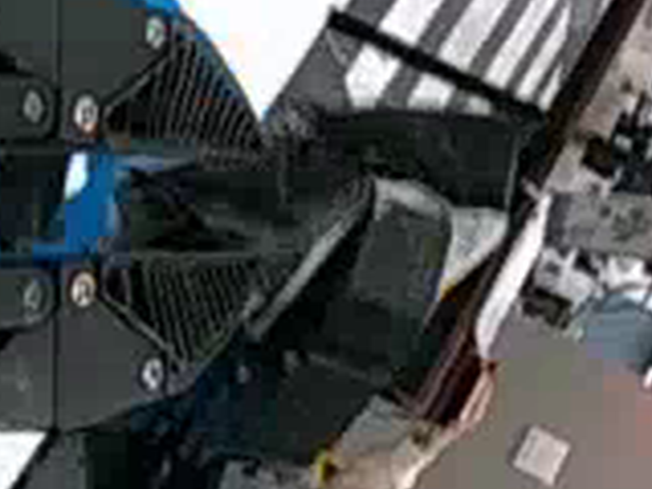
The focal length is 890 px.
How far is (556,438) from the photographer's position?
2.437 m

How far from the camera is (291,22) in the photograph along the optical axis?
2.659ft

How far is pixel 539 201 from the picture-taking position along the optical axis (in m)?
1.378

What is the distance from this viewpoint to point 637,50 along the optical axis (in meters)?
1.574

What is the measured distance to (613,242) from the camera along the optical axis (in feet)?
5.034

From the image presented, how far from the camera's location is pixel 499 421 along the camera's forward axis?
2.495m

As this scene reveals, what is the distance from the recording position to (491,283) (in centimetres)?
135.0

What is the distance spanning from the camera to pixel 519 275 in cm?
155.0

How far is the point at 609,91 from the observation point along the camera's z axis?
1.524m
